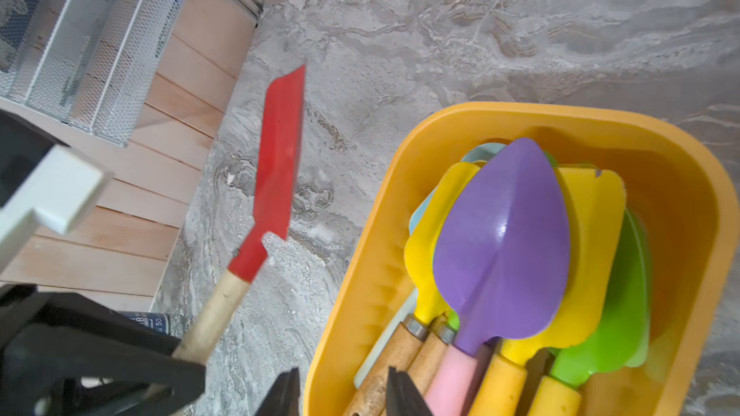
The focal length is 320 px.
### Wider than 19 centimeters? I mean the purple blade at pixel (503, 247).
No

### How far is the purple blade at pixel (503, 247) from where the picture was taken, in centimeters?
It's roughly 17.8 centimeters from the lens.

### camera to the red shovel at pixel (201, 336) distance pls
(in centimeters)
The camera is 16.5 centimeters from the red shovel at pixel (201, 336).

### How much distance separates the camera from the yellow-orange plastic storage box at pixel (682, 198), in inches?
5.9 inches, roughly.

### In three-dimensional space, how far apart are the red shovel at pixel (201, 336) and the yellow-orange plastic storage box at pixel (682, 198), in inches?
About 9.6 inches.

